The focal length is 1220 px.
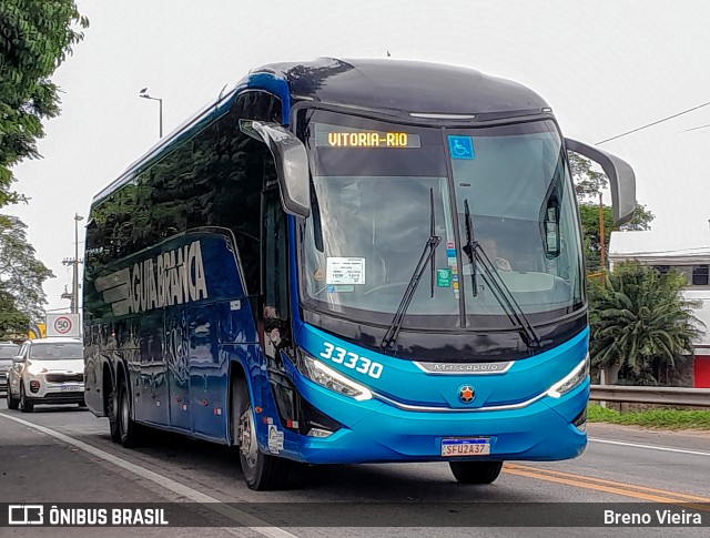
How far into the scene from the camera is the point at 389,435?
28.8 ft

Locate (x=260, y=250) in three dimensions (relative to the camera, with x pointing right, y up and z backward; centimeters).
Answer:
(-78, 16, -1005)

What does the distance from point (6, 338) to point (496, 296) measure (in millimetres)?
74764

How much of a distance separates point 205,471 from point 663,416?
10184 mm

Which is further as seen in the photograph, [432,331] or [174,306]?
[174,306]

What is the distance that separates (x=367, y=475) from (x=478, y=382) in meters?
3.31

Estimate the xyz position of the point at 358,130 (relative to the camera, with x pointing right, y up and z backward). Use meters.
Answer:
(0.03, 1.07, -9.41)

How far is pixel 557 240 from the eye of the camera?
31.4 ft

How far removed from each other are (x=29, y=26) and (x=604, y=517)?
23.7 feet

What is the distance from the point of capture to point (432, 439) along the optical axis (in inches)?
347

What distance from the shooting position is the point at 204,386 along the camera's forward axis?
1188cm

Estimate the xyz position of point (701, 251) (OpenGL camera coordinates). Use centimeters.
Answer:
(1391, 71, -4881)

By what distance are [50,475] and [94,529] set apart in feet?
12.9

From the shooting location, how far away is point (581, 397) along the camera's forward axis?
9453 millimetres

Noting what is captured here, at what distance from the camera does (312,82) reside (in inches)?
380

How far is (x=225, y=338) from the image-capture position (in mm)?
11070

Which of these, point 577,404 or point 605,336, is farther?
point 605,336

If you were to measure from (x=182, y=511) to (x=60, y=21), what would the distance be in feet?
18.6

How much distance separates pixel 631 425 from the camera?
2038 centimetres

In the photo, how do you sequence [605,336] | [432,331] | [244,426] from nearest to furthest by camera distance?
[432,331]
[244,426]
[605,336]

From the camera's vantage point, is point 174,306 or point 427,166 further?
point 174,306

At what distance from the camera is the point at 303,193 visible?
8.70 metres

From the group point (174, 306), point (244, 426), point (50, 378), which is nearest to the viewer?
point (244, 426)
